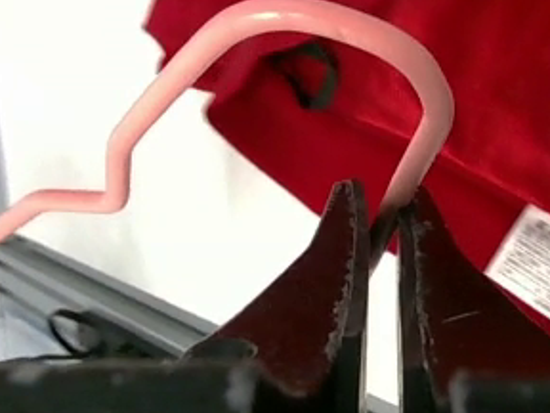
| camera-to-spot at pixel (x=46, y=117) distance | 26.9 inches |
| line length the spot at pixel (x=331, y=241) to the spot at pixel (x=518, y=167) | 6.2 inches |
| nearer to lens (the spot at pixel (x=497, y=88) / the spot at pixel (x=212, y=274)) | The spot at pixel (x=497, y=88) |
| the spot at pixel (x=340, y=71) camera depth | 11.0 inches |
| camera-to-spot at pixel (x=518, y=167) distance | 10.0 inches |
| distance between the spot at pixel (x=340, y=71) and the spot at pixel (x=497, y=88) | 2.3 inches |
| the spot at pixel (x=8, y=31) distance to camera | 28.4 inches |
